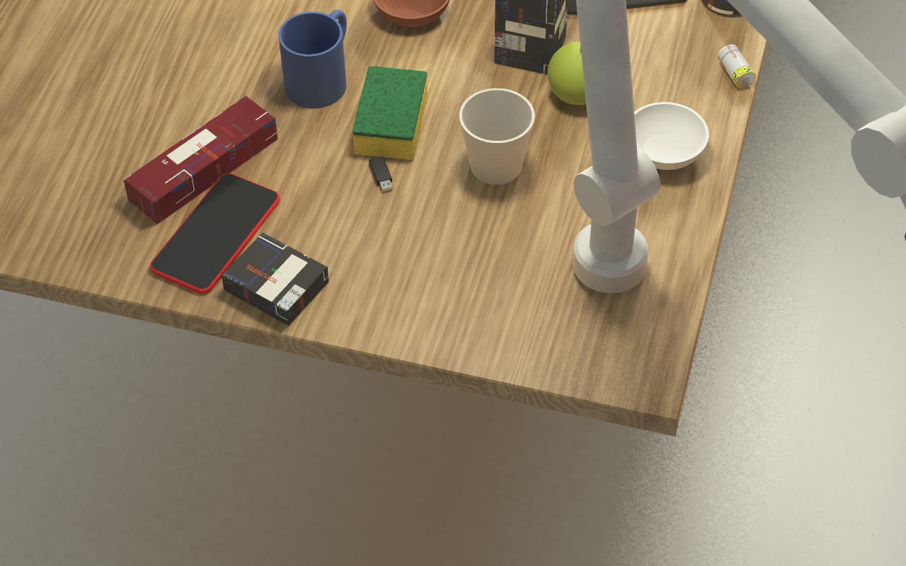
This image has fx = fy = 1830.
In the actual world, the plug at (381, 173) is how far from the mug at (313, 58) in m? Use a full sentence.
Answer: The actual distance between the plug at (381, 173) and the mug at (313, 58) is close to 0.15 metres.
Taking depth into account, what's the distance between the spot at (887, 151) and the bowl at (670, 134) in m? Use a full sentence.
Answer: The bowl at (670, 134) lies at a distance from the spot at (887, 151) of about 0.72 metres.
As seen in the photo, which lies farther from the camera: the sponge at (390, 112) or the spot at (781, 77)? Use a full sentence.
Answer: In this photo, of the sponge at (390, 112) and the spot at (781, 77), the more distant one is the spot at (781, 77).
